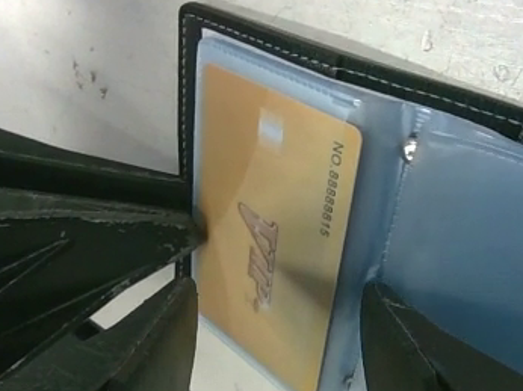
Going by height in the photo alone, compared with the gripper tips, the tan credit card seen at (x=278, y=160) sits higher.
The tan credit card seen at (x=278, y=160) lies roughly 0.03 m from the fingertips.
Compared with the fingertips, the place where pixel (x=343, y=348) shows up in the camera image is lower.
